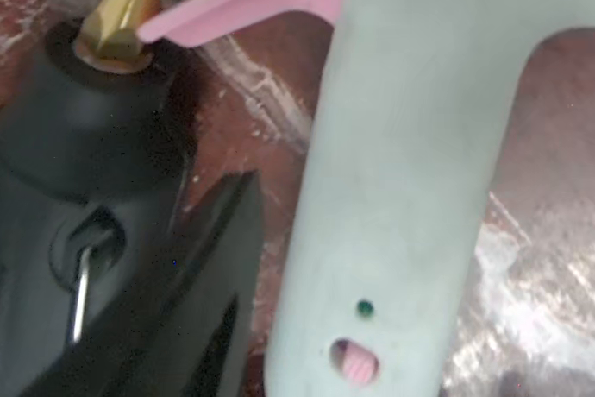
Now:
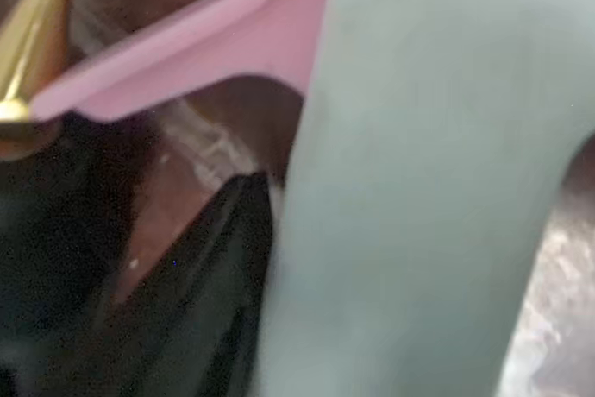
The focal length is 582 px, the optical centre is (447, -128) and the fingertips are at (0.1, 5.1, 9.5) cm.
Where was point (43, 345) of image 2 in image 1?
[144, 208]
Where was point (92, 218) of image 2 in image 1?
[173, 126]
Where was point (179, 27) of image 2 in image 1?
out of view
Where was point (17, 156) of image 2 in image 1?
[126, 71]
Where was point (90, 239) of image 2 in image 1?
[173, 135]
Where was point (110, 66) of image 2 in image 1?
[198, 2]
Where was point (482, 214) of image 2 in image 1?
[457, 97]
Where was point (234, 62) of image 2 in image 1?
[285, 1]
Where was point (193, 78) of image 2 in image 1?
[256, 13]
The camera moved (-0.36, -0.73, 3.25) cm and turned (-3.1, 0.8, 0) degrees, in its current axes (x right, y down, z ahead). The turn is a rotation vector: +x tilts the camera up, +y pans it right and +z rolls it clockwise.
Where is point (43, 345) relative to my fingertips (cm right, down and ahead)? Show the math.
In image 1: (144, 208)
Lens distortion: small
Corrected for the turn = (144, 208) rotated by (3.1, -0.8, 0) degrees = (143, 169)
Shift in y = 169 - 345 = -176 px
Pixels from centre = 169 - (-128) = 297 px
Depth = (focal length * move down - pixels from centre * move ahead) / shift = (582 * (-0.73) - 297 * 3.25) / (-176) = (-424.86 - 965.25) / (-176) = -1390.11 / (-176) = 7.9 cm
Right of the camera ≈ -5.5 cm
Down from the camera ≈ 6.0 cm
Offset = (right, down, depth) - fingertips = (-5.5, 6.0, 7.9) - (0.1, 5.1, 9.5) = (-5.6, 0.9, -1.6) cm
Between the fingers? no
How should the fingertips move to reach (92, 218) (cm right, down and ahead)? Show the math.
In image 1: (173, 126)
Lens distortion: small
Corrected for the turn = (173, 126) rotated by (3.1, -0.8, 0) degrees = (169, 91)
Shift in y = 91 - 218 = -127 px
Pixels from centre = 91 - (-128) = 219 px
Depth = (focal length * move down - pixels from centre * move ahead) / shift = (582 * (-0.73) - 219 * 3.25) / (-127) = (-424.86 - 711.75) / (-127) = -1136.61 / (-127) = 8.9 cm
Right of the camera ≈ -5.5 cm
Down from the camera ≈ 5.0 cm
Offset = (right, down, depth) - fingertips = (-5.5, 5.0, 8.9) - (0.1, 5.1, 9.5) = (-5.6, -0.1, -0.6) cm
Between the fingers? no
